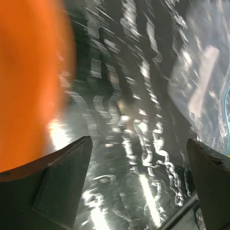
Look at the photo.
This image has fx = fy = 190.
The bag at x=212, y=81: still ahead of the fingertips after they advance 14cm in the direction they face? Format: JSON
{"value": true}
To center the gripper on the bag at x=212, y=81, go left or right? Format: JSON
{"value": "right"}
